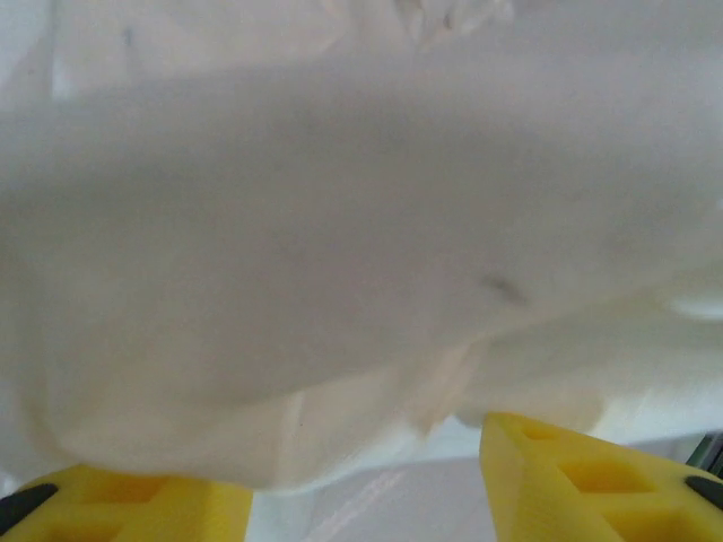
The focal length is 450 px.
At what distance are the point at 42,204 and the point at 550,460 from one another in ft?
0.624

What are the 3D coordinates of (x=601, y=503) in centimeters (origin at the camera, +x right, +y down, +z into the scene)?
(3.2, 3.1, 5.9)

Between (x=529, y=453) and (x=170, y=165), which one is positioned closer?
(x=529, y=453)

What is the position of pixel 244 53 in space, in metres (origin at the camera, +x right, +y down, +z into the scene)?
(-0.054, -0.100, 0.203)

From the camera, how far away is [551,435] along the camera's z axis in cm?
7.9

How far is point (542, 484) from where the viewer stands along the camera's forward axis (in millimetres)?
64

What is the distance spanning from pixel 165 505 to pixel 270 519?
0.146m

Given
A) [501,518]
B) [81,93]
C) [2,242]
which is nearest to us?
[501,518]

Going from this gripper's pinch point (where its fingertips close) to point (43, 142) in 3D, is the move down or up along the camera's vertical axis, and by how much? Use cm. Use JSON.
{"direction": "up", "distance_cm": 8.5}

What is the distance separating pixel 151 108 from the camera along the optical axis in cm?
19.0

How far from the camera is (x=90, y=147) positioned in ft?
0.580

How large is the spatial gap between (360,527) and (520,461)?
0.529 feet

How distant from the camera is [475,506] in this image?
0.236 meters

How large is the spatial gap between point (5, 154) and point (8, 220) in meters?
0.026

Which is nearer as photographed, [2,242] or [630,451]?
[630,451]

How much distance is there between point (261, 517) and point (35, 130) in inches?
7.14

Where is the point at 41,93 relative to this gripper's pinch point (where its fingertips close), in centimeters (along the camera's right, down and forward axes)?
(-13.3, -10.7, 8.6)

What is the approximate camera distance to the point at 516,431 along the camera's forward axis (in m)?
0.080

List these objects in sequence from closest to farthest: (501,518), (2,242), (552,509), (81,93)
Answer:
(552,509) → (501,518) → (2,242) → (81,93)

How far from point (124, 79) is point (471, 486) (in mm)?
260

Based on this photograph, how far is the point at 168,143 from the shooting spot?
0.188 metres

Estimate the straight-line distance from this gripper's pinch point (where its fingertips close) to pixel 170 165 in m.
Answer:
0.149

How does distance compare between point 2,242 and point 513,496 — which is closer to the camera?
point 513,496

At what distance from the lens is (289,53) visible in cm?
21.2

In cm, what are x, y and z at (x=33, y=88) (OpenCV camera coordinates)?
(-13.4, -7.4, 17.9)

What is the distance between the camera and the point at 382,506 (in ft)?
0.694

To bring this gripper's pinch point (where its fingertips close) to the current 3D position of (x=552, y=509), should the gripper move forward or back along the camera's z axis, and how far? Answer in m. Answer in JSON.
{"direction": "back", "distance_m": 0.033}
